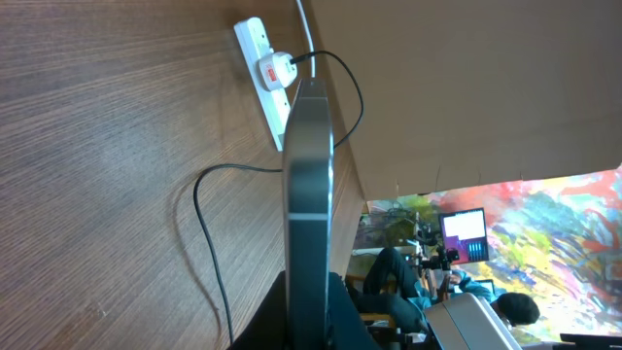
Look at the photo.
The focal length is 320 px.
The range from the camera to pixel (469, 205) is 244.1 centimeters.
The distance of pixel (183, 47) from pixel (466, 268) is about 276.7 centimeters.
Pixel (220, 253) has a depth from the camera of 36.2 centimeters.
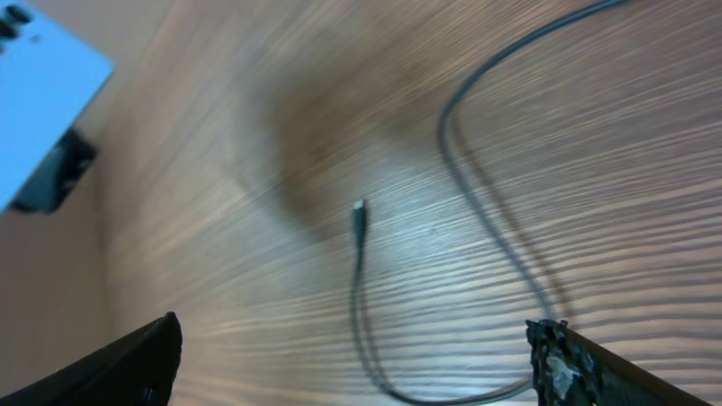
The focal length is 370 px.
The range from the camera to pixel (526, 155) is 23.1 centimeters.
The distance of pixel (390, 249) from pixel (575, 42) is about 18.9 centimeters.
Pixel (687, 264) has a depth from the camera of 18.1 centimeters.
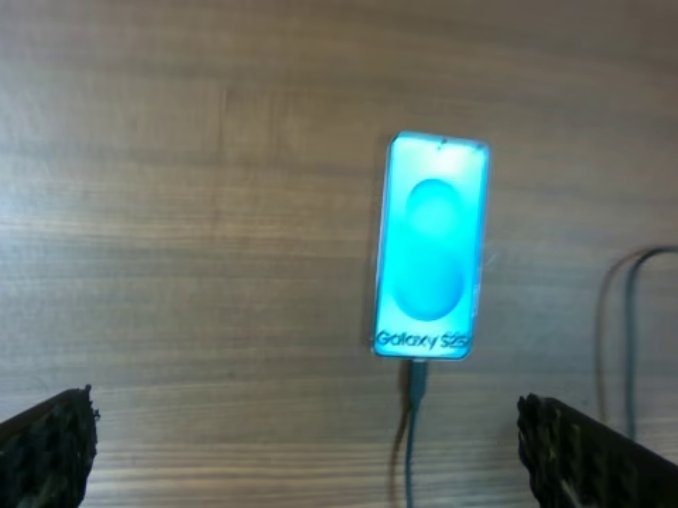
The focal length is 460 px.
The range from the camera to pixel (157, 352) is 27.1 centimeters.
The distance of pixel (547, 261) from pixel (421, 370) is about 12.3 centimeters.
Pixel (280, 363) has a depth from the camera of 29.1 centimeters.
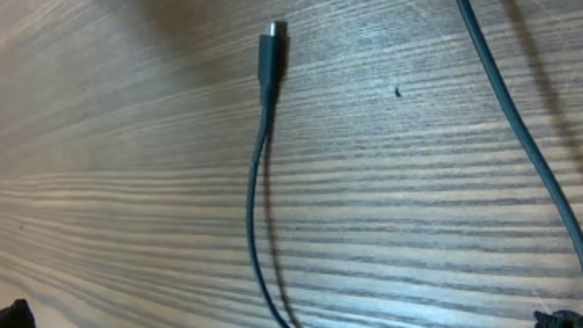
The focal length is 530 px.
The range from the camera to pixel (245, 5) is 26.7 centimeters.
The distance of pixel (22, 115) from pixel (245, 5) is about 30.2 centimeters.
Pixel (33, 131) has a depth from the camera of 46.2 centimeters.
